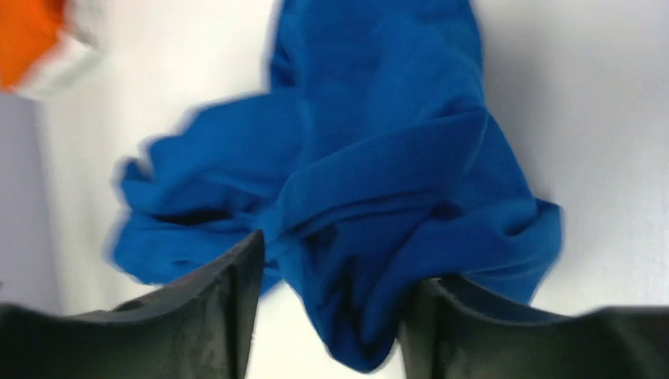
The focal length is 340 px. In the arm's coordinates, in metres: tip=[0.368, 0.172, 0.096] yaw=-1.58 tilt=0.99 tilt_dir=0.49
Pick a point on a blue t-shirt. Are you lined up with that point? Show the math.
Blue t-shirt: pixel (379, 181)
Spot straight below the gripper: (399, 220)
Offset right in the image ≈ 0.040 m, after correcting for the viewing angle (in raw pixels, the point is left of the landing spot)
Offset up in the image ≈ 0.026 m
Image right, in the arm's axes = (cos(yaw), sin(yaw)) = (cos(-1.58), sin(-1.58)) = (-0.009, -1.000)
Image up, in the arm's axes = (-sin(yaw), cos(yaw)) = (1.000, -0.009)
Move = offset right × image right + offset up × image up = 0.040 × (-0.009, -1.000) + 0.026 × (1.000, -0.009) = (0.026, -0.040) m
New position = tip + move = (0.368, 0.172) + (0.026, -0.040) = (0.394, 0.132) m
Distance to move = √(0.026² + (-0.040)²) = 0.048 m
Lined up (within 0.02 m)? 0.048 ≥ 0.02, so no
